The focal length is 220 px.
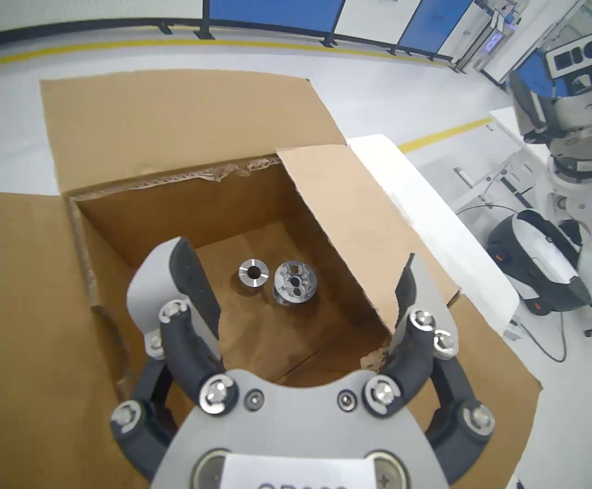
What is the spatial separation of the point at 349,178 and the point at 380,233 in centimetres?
7.8

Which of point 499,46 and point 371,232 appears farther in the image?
point 499,46

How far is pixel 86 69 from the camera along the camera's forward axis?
118.4 centimetres

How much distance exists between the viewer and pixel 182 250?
104 millimetres

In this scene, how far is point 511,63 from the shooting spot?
13.174 ft

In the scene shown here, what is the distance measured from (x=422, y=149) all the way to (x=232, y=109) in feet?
7.593

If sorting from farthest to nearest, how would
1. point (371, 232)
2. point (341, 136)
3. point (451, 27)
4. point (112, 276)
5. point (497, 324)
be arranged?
point (451, 27)
point (497, 324)
point (341, 136)
point (371, 232)
point (112, 276)

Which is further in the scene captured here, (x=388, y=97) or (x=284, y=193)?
(x=388, y=97)

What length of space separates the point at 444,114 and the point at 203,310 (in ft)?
11.963

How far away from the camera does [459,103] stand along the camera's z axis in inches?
124.24

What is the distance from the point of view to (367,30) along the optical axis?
2.583m

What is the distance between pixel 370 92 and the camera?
88.41 inches

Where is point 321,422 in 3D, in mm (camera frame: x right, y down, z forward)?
(5, 44, 54)

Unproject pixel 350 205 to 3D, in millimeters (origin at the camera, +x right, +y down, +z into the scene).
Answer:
(55, -43, 245)

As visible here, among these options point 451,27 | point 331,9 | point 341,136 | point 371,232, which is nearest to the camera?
point 371,232

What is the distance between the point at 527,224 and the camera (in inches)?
54.80

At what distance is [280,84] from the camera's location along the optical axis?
0.934 ft

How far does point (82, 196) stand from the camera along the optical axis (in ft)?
0.530

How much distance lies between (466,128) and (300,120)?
3581 mm

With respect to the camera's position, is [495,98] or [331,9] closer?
[331,9]

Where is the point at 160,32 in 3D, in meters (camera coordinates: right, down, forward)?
(-1.078, -1.618, 1.547)

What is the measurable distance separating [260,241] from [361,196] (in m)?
0.179

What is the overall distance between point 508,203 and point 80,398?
2993mm
